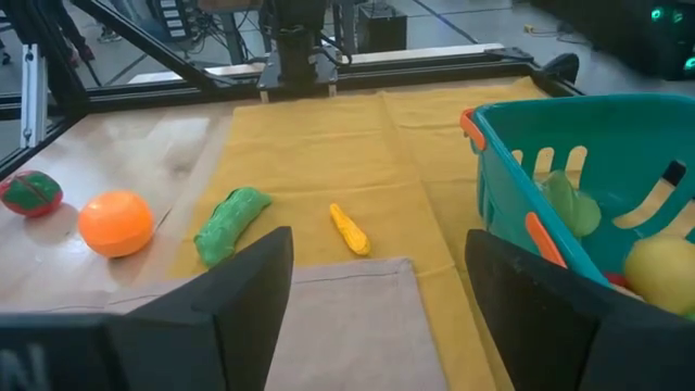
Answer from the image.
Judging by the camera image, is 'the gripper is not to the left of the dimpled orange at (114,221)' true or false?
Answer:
true
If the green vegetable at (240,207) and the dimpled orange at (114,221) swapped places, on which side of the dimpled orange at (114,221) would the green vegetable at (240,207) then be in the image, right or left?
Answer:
left
